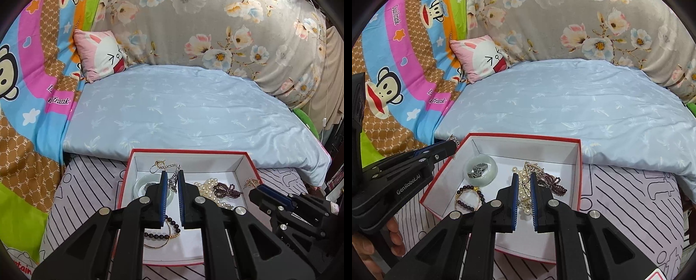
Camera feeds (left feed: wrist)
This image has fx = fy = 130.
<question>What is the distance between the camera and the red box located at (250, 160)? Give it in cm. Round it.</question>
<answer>23</answer>
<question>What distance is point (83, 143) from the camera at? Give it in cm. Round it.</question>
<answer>25</answer>
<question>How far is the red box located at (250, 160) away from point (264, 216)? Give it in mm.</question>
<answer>114</answer>
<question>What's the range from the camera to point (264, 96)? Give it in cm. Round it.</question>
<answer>74</answer>
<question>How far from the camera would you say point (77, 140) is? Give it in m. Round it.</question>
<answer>0.26</answer>
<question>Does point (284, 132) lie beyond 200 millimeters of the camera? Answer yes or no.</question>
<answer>Yes</answer>
